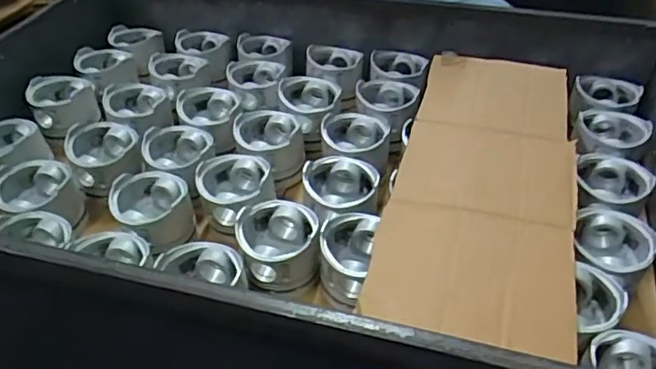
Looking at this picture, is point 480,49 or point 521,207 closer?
point 521,207

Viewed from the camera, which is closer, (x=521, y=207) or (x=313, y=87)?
(x=521, y=207)

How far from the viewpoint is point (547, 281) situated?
0.76 meters

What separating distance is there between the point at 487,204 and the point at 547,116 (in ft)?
0.96

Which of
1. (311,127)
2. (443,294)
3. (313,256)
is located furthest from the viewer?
(311,127)

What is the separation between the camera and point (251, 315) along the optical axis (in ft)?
1.72

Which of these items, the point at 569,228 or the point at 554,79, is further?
the point at 554,79

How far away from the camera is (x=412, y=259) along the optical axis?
76.5 cm

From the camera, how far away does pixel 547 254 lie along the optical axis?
739 millimetres

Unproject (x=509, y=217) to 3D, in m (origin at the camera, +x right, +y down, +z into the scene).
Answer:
(0.229, 0.042, 0.720)

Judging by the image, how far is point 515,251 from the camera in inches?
29.33

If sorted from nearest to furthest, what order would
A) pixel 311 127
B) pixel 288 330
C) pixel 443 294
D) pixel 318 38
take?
pixel 288 330 < pixel 443 294 < pixel 311 127 < pixel 318 38

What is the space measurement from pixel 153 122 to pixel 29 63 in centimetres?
28.5

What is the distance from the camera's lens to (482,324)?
797mm

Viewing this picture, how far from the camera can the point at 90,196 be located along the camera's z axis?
864mm

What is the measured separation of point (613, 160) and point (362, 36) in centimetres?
49.4

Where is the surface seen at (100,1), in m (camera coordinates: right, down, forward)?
(-0.461, -0.371, 1.158)

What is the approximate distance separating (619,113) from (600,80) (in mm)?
109

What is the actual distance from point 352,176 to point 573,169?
306 millimetres

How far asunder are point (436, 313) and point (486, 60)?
17.73 inches

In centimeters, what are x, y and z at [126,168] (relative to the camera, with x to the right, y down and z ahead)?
(-30.0, -2.3, 85.2)

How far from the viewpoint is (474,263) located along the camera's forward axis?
763 mm

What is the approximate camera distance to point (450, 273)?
0.77 metres
